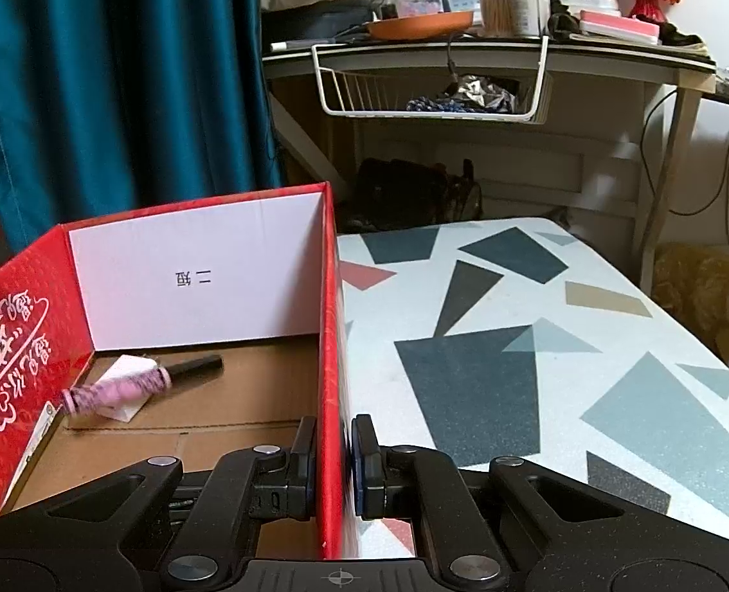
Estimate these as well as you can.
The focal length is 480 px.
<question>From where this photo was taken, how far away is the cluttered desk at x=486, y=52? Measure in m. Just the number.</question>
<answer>0.573</answer>
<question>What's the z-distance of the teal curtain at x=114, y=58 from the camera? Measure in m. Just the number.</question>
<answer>0.503</answer>
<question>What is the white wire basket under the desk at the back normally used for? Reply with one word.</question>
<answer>Storage</answer>
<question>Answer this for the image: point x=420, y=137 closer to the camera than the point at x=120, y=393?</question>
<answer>No</answer>
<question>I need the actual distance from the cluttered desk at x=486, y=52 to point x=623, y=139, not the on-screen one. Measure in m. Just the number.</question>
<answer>0.582</answer>
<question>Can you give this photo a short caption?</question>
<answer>Gripper gripping a red box's wall</answer>
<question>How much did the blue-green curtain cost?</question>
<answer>Can't tell from a photo</answer>
